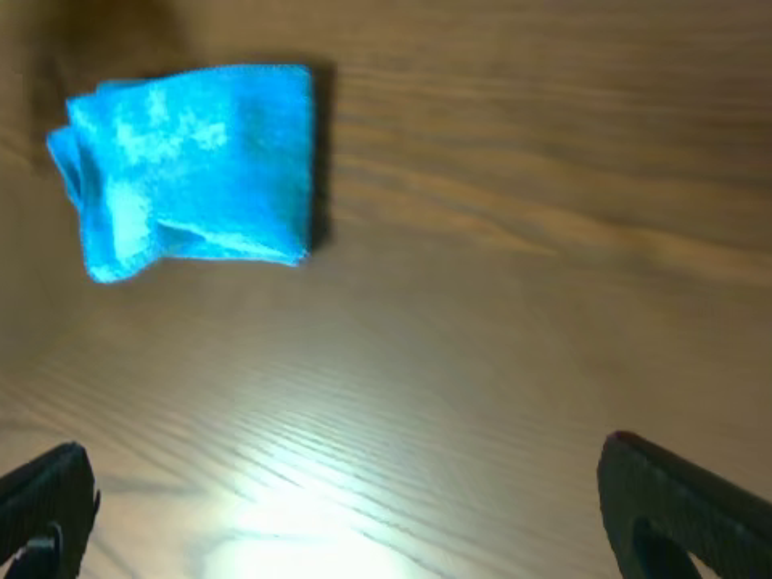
1. Grasp planning: width of the blue cloth at (182, 150) (inches)? Tell me briefly.
Best guess: 5.9in.
2. Estimate the distance between the camera and the blue cloth at (182, 150). (in inches) Answer in a sentence.
I'd say 11.4in.
